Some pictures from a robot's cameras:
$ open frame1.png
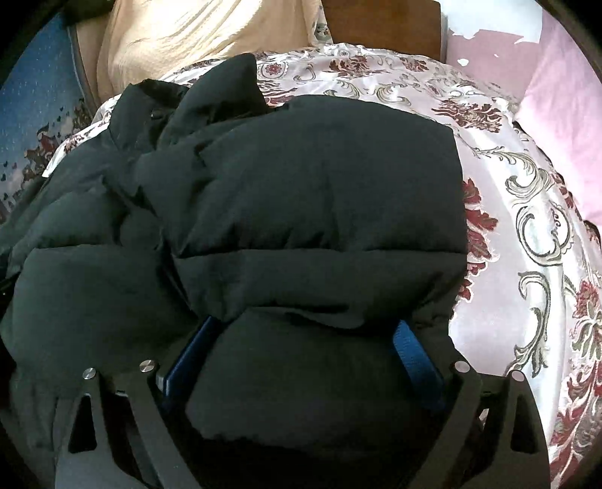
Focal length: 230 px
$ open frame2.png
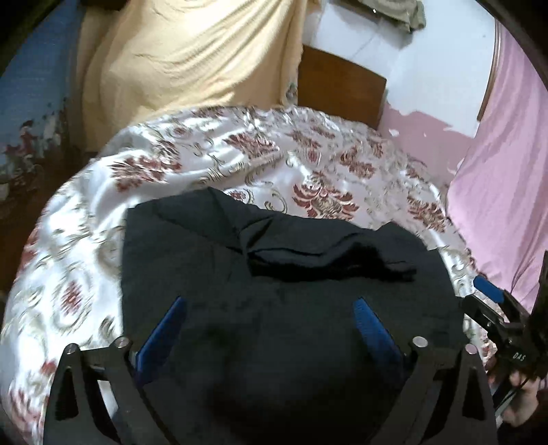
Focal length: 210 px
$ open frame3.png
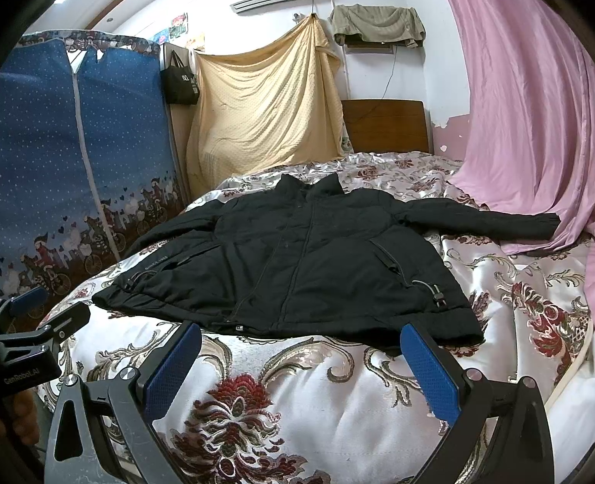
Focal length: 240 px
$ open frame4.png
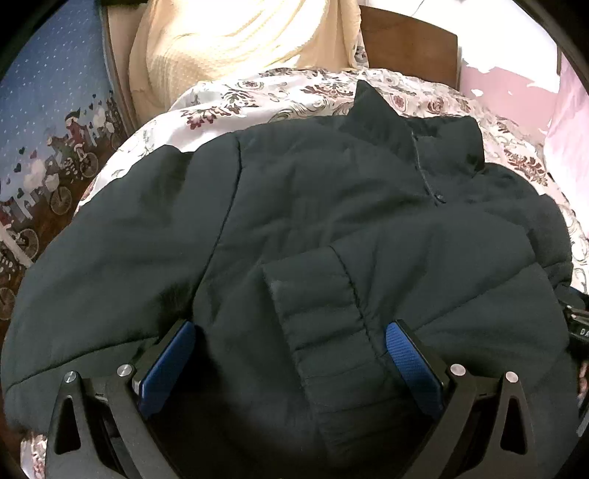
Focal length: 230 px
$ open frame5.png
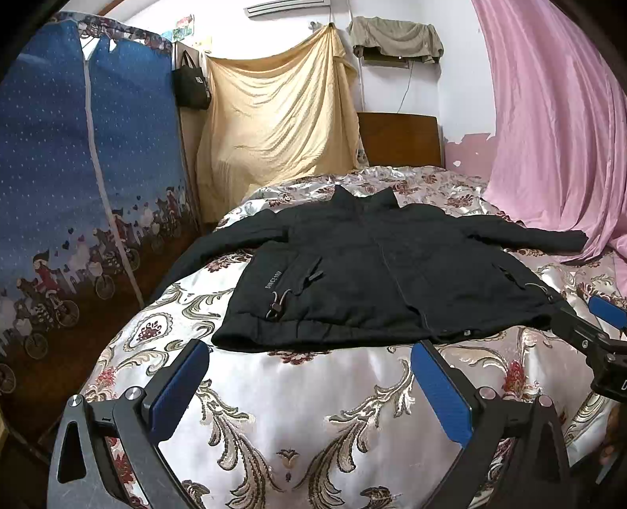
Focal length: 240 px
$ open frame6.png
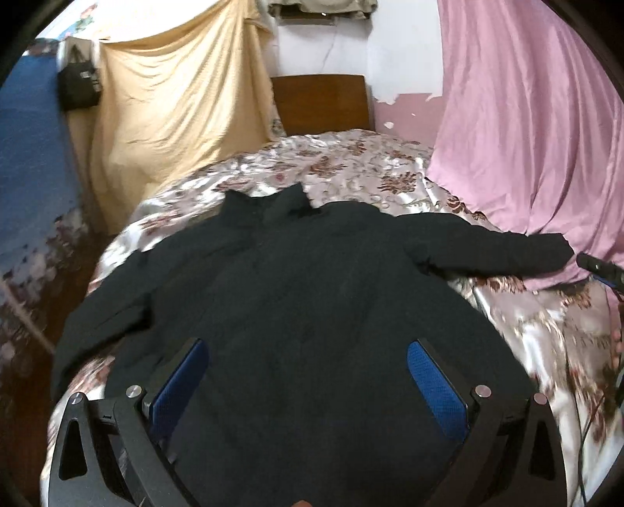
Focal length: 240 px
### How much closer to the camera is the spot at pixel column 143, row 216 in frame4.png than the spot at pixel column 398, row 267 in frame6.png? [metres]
0.250 m.

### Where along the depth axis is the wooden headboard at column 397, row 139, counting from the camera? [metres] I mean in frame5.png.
1.789 m.

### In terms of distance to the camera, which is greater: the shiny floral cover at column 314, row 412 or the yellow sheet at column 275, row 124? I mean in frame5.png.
The yellow sheet.

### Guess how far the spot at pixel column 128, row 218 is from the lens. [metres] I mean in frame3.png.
0.963 m.

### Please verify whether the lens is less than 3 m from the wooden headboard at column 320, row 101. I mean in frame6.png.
Yes.

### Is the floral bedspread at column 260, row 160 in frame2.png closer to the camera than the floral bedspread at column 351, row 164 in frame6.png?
Yes.

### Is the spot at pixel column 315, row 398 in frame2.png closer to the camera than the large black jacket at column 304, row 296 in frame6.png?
Yes.

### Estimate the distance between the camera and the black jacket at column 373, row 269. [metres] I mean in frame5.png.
0.388 m.

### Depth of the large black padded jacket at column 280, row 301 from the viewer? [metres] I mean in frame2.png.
0.171 m.

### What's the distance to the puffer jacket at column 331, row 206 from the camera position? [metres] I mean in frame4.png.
0.153 m.

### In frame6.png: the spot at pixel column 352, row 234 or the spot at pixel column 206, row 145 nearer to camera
The spot at pixel column 352, row 234.

